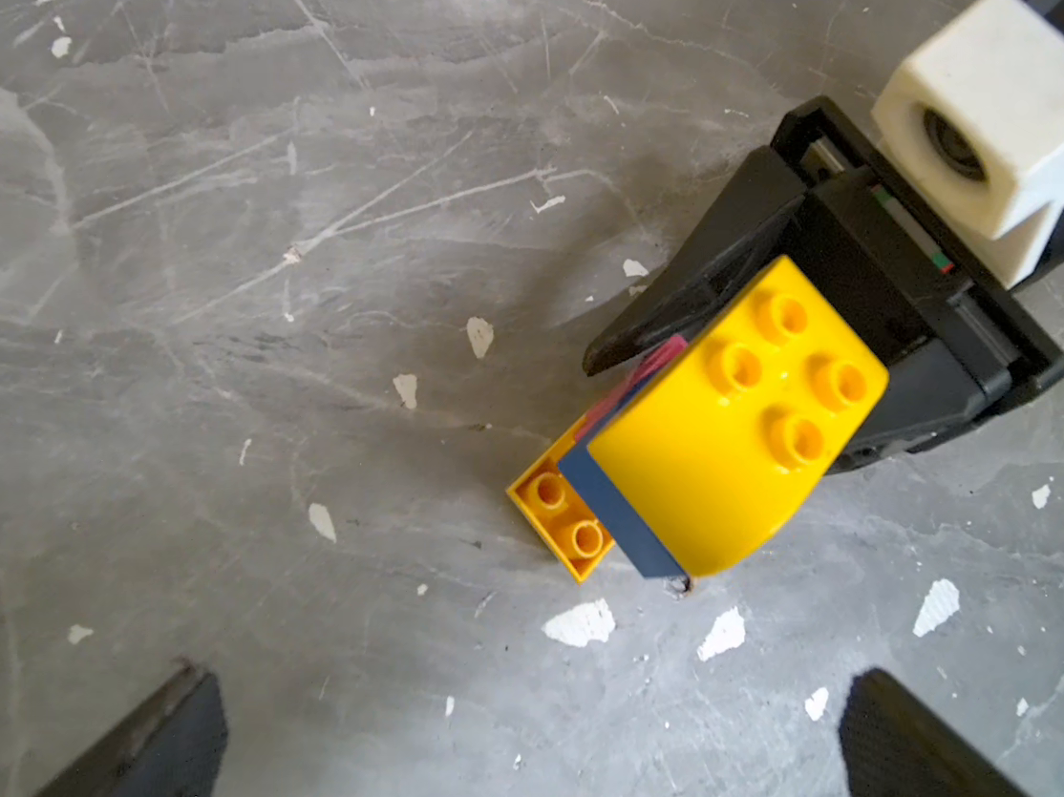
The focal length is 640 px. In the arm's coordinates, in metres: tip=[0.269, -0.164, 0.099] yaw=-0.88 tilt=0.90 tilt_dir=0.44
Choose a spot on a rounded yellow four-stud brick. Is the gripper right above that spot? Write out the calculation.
Rounded yellow four-stud brick: at (721, 442)
Going straight down, the gripper lands at: (420, 667)
Error right in the image: about 0.041 m
Error up in the image: about 0.040 m
Image right, in the arm's axes = (cos(yaw), sin(yaw)) = (cos(-0.88), sin(-0.88)) = (0.637, -0.771)
Image up, in the arm's axes = (-sin(yaw), cos(yaw)) = (0.771, 0.637)
Move = error right * image right + error up * image up = 0.041 * (0.637, -0.771) + 0.040 * (0.771, 0.637) = (0.057, -0.006) m
New position = tip + move = (0.269, -0.164) + (0.057, -0.006) = (0.326, -0.170) m
Length of the move = sqrt(0.057^2 + (-0.006)^2) = 0.057 m
Lined up (within 0.02 m)? 0.057 >= 0.02, so no
